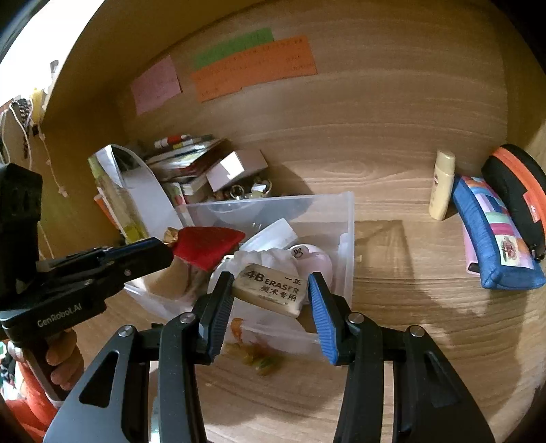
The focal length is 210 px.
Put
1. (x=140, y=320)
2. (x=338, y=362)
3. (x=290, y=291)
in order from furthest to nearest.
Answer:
(x=140, y=320) > (x=290, y=291) > (x=338, y=362)

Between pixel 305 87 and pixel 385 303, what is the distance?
0.292 metres

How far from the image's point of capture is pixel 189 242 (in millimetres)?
216

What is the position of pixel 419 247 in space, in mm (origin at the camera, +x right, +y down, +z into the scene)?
(191, 32, 224)

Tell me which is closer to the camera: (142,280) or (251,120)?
(142,280)

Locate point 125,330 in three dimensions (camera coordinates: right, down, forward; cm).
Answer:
(-5.9, 4.3, 6.0)

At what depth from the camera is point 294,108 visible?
0.922ft

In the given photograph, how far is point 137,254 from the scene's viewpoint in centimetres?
12.1

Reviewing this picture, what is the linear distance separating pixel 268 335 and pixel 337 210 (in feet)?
0.526

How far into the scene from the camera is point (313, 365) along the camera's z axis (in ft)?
0.501

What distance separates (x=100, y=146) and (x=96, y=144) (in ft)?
0.043

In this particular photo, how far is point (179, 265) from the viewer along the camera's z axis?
20.3 cm

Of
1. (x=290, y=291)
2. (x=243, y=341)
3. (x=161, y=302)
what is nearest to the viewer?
(x=290, y=291)

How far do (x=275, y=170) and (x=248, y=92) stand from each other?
0.464 ft

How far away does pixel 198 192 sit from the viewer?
321 millimetres

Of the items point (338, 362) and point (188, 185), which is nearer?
point (338, 362)

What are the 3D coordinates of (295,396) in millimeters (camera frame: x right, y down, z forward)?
(20, 148, 132)

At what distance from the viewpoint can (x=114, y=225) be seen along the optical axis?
1.311 feet

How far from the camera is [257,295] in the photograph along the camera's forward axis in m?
0.106

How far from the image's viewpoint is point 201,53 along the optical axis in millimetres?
253

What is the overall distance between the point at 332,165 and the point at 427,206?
0.572ft
